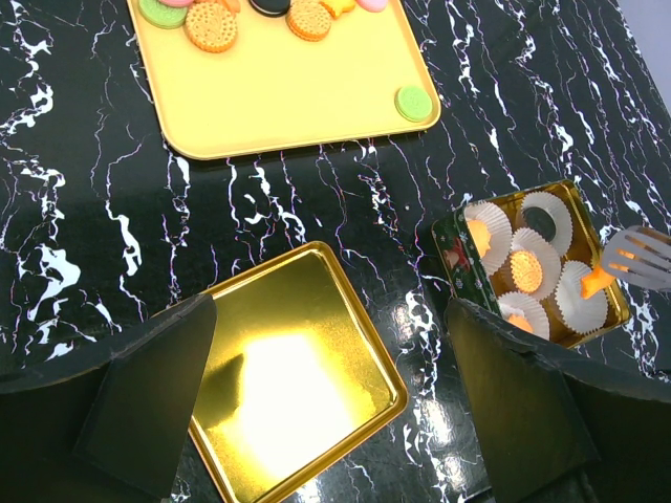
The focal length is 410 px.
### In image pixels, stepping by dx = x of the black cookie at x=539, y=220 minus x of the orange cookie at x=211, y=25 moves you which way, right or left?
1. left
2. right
2

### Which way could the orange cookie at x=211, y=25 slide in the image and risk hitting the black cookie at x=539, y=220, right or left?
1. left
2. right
2

